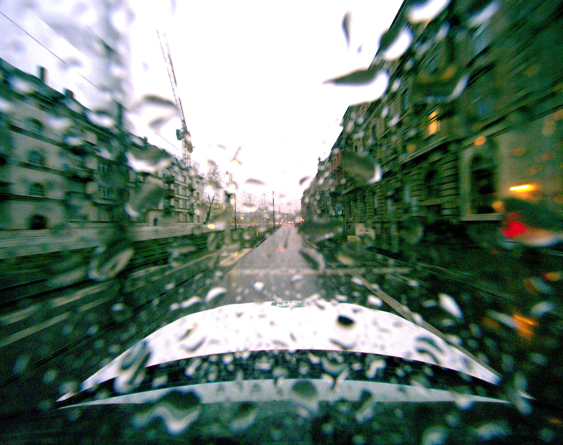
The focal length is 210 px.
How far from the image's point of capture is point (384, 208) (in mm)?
22770

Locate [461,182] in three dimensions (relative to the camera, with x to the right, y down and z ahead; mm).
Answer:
(10496, -2291, 12589)

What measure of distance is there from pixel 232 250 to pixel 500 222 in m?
13.4

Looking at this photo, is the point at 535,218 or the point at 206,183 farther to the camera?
the point at 206,183

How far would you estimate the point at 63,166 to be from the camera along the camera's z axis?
2373 centimetres

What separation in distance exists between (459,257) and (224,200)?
408 inches

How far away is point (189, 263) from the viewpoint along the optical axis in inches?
216

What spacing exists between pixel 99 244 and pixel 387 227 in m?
25.6

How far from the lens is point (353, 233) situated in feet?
65.9

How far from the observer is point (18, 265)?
9293mm

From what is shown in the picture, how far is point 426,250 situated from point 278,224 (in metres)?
45.4

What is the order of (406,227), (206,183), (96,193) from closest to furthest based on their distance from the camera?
1. (406,227)
2. (96,193)
3. (206,183)

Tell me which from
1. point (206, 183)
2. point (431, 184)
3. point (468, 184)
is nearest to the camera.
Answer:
point (468, 184)

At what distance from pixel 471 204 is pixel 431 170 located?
4052mm

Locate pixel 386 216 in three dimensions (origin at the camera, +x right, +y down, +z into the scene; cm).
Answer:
(1091, -45, 2267)

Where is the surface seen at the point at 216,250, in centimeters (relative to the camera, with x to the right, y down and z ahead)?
(-244, 102, 744)

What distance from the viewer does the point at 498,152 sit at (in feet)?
34.0

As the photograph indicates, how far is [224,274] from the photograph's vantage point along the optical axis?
6343 mm

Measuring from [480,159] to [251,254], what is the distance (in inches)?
526

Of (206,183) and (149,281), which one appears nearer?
(149,281)

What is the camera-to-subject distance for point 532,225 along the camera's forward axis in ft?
28.4

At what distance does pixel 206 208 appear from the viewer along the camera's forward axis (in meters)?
68.6

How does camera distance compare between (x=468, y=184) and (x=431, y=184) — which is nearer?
(x=468, y=184)
